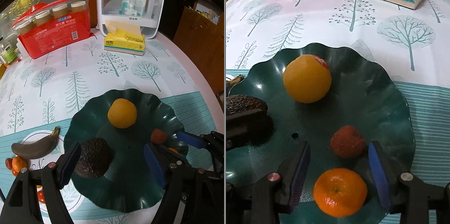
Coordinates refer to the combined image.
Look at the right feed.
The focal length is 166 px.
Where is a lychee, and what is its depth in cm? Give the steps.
Position in the image: (348, 141)
Edges: (334, 153), (360, 134)
Apparent size = sqrt((360 - 334)^2 + (153 - 134)^2) = 32 px
Real size: about 2.9 cm
Distance = focal length * real size / apparent size = 166 * 2.9 / 32 = 15.0 cm
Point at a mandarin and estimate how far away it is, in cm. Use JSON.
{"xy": [339, 191], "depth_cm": 11.7}
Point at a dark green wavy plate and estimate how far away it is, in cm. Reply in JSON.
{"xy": [382, 105], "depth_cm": 17.0}
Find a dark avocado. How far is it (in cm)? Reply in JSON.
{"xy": [238, 105], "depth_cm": 15.4}
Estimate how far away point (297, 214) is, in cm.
13.7
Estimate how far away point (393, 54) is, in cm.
21.8
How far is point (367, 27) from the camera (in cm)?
25.0
